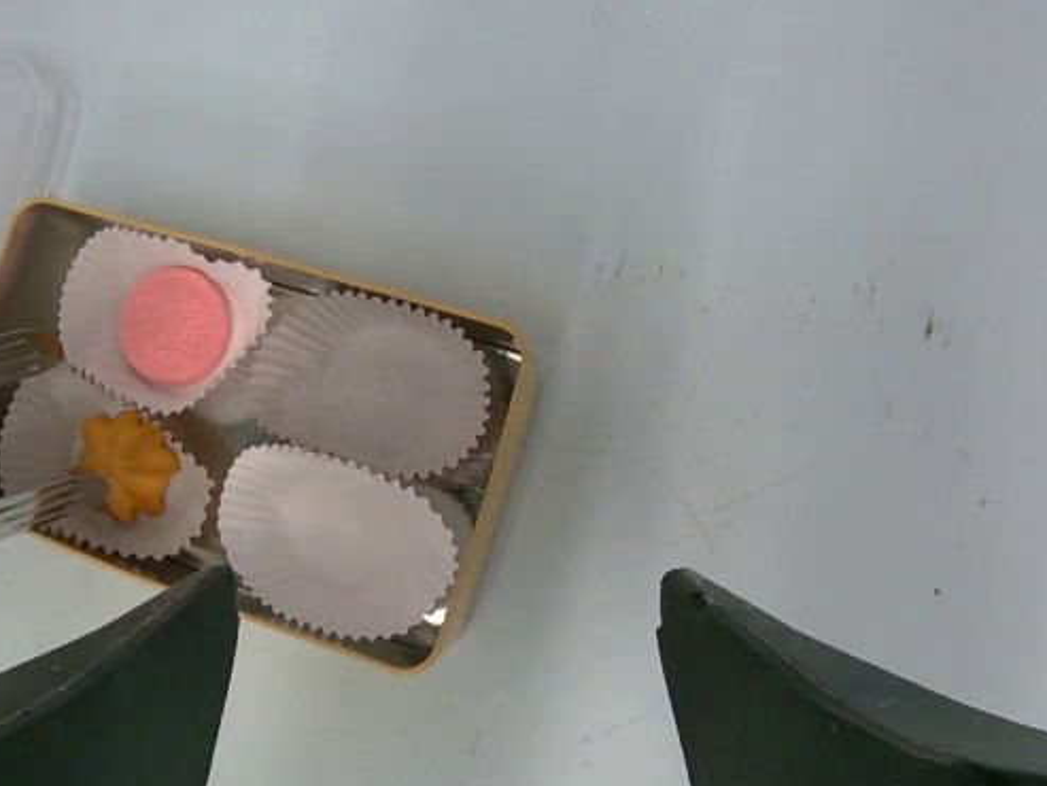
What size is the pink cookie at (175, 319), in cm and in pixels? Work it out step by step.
Real size: about 4.3 cm
Endpoints: (175, 266), (175, 385)
Apparent size = 385 - 266 = 119 px
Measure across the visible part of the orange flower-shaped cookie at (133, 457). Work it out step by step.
Real size: about 2.9 cm
Endpoints: (107, 482), (162, 432)
Apparent size = sqrt((162 - 107)^2 + (482 - 432)^2) = 74 px
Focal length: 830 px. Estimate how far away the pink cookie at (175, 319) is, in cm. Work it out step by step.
Distance = focal length * real size / apparent size = 830 * 4.3 / 119 = 30.0 cm
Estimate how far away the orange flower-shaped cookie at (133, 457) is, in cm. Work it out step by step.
Distance = focal length * real size / apparent size = 830 * 2.9 / 74 = 32.5 cm
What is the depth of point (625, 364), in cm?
29.6
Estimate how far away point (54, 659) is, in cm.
9.9
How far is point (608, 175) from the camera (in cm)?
30.0
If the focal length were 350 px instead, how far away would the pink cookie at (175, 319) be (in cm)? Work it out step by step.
Distance = focal length * real size / apparent size = 350 * 4.3 / 119 = 12.6 cm
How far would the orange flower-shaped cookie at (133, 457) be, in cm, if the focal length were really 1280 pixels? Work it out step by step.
Distance = focal length * real size / apparent size = 1280 * 2.9 / 74 = 50.2 cm
